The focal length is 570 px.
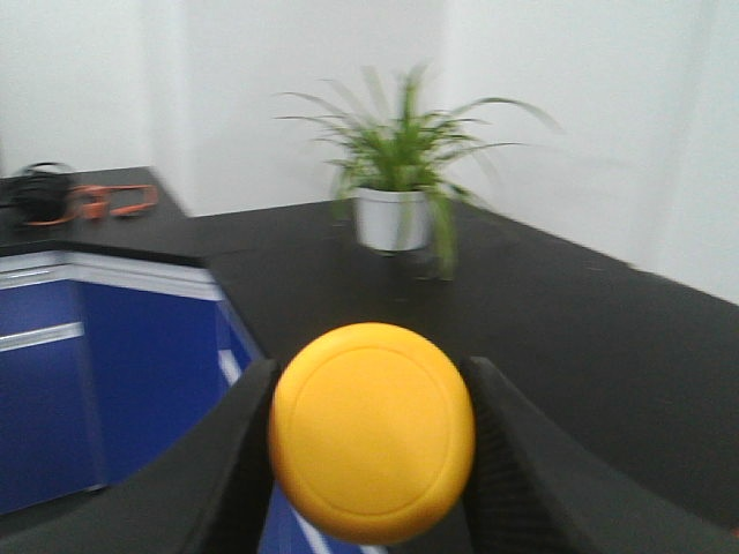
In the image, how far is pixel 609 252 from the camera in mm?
1175

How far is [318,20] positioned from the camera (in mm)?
1404

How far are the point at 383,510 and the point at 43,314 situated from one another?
4.461ft

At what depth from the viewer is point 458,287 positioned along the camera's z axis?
0.967 meters

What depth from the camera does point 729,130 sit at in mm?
921

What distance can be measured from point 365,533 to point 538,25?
1.321m

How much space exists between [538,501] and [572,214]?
4.120 feet

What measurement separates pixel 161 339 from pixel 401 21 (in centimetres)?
98.3

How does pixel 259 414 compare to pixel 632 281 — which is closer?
pixel 259 414

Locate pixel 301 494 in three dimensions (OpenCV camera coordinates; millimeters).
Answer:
(-8, 29, 71)

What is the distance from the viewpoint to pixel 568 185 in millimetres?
1243

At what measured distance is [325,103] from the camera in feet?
4.885

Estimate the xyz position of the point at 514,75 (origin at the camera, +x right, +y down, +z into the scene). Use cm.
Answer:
(33.6, -42.3, 132.4)

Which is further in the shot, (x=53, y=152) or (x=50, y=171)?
(x=53, y=152)

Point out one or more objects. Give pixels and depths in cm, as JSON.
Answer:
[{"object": "yellow-capped push button", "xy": [372, 431], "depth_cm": 8.7}]

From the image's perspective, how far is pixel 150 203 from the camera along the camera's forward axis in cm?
146.2

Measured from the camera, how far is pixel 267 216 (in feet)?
4.573

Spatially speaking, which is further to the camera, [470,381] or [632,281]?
[632,281]
